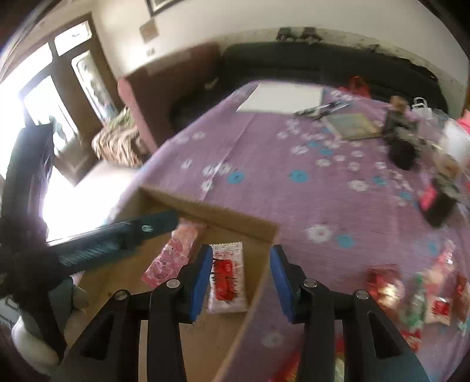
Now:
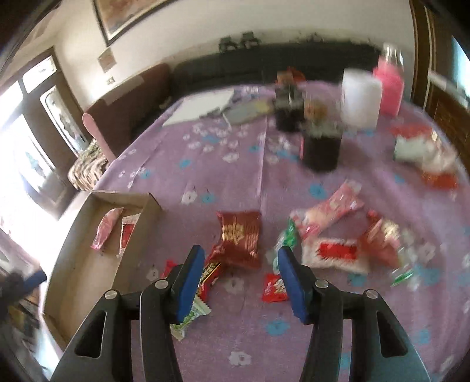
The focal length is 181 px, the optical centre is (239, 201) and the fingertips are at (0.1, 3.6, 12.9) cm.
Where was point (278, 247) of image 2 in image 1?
[415, 306]
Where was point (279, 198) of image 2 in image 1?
[412, 252]
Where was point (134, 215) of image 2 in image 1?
[228, 245]
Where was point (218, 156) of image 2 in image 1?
[342, 180]
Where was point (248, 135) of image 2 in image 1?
[364, 159]
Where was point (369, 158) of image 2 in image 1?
[462, 219]
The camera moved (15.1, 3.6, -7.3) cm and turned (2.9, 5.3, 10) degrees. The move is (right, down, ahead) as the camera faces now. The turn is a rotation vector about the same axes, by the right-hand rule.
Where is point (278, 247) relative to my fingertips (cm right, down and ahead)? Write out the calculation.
In image 1: (415, 306)
Lens distortion: too large to triangulate
Depth ~ 18.9 cm
Right of the camera ~ 4.3 cm
Down from the camera ~ 4.9 cm
Offset = (right, down, depth) - fingertips = (4.3, 4.9, 18.9) - (0.1, 3.6, 12.9) = (4.2, 1.3, 6.0) cm
If I closed now, would that point be between the fingertips? no
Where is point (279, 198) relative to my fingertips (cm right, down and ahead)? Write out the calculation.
In image 1: (412, 252)
Lens distortion: too large to triangulate
Depth ~ 22.5 cm
Right of the camera = (x - centre x) * depth / focal length = (279 - 239) * 22.5 / 181 = 5.0 cm
Down from the camera = (y - centre y) * depth / focal length = (198 - 201) * 22.5 / 181 = -0.4 cm
Offset = (right, down, depth) - fingertips = (5.0, -0.4, 22.5) - (0.1, 3.6, 12.9) = (4.9, -4.0, 9.6) cm
If I closed now, would that point be between the fingertips? no
